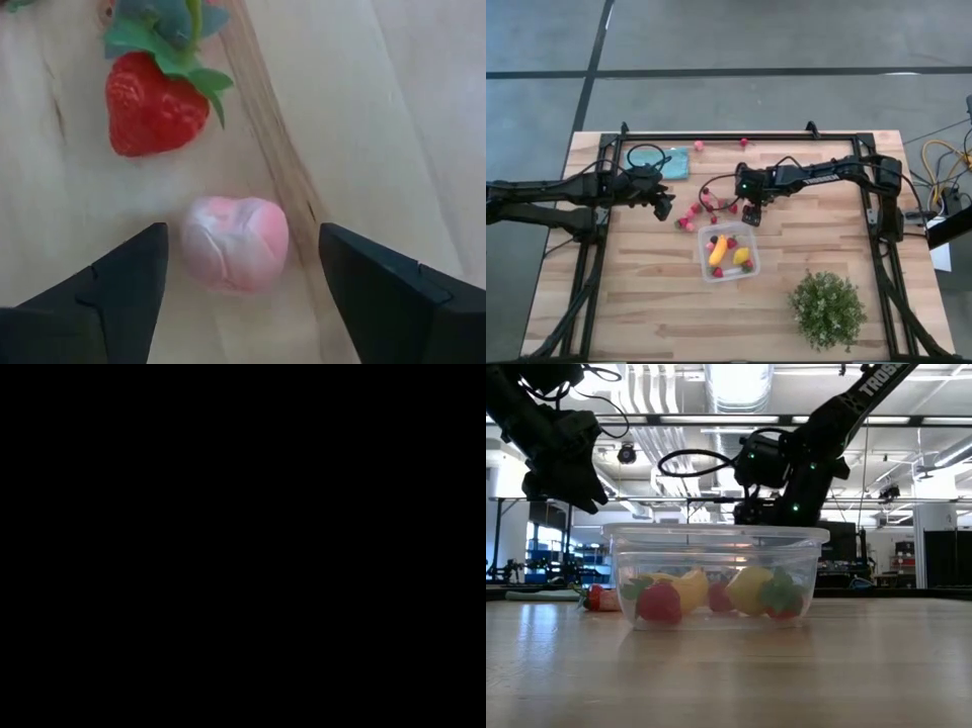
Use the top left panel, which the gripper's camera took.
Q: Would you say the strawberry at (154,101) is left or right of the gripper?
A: left
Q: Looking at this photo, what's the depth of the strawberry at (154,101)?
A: 0.092 m
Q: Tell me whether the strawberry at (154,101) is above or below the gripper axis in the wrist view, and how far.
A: up: 0.045 m
